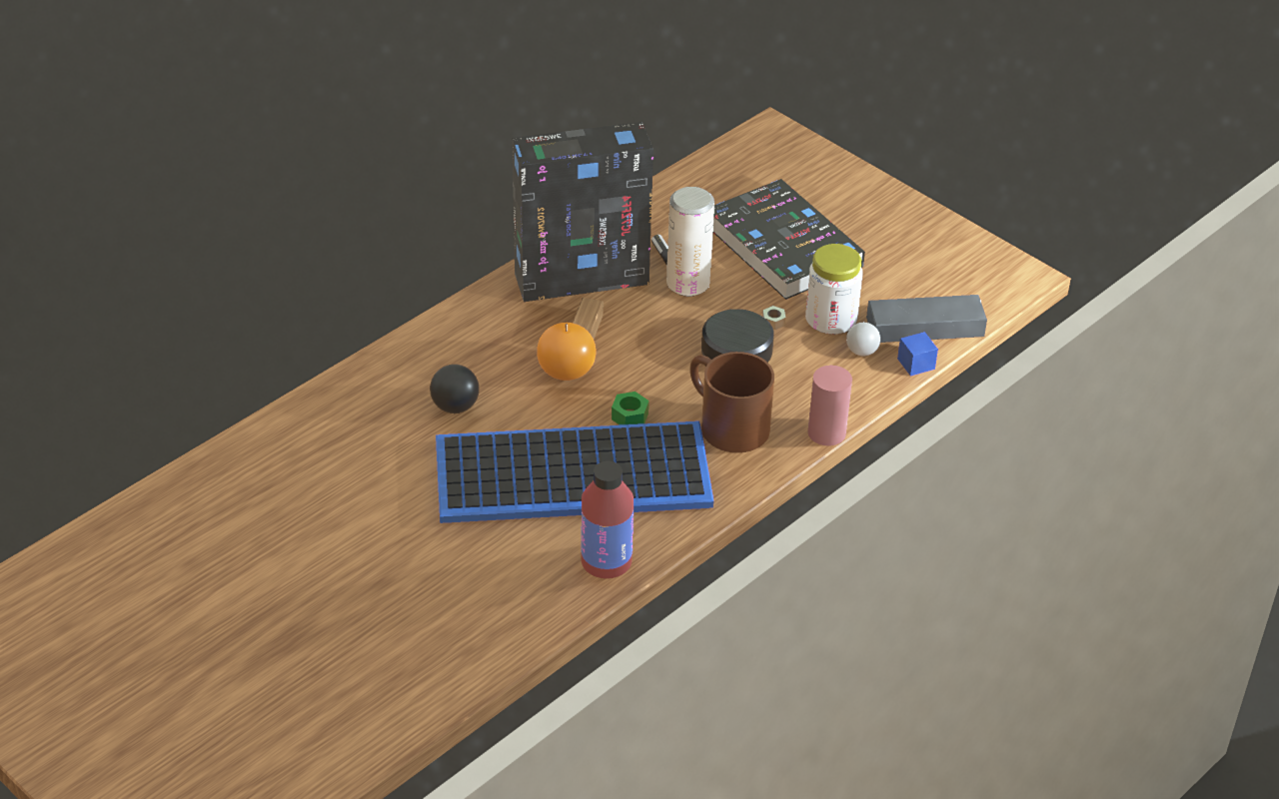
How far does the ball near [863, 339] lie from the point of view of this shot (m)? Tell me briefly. Looks like 2.66 meters.
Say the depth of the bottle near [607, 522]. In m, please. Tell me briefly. I'd estimate 2.35 meters.
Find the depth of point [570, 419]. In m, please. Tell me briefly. 2.59 meters, roughly.
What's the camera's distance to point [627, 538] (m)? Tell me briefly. Close to 2.38 meters.
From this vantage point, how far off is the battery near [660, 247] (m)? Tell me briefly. Close to 2.81 meters.
